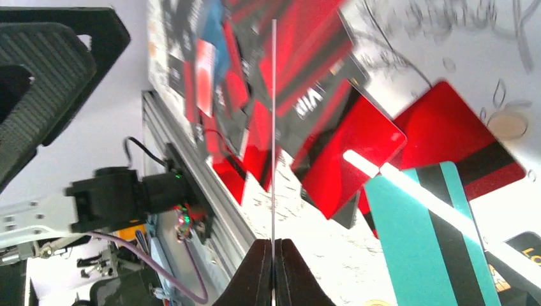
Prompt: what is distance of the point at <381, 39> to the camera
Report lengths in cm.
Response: Approx. 14.9 cm

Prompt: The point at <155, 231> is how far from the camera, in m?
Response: Approx. 0.705 m

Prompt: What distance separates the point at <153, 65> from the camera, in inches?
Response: Approx. 21.3 in

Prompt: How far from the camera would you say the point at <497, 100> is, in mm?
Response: Approx. 112 mm

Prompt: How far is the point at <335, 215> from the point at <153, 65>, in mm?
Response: Approx. 498 mm

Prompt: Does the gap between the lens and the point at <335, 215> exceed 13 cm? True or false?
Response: True

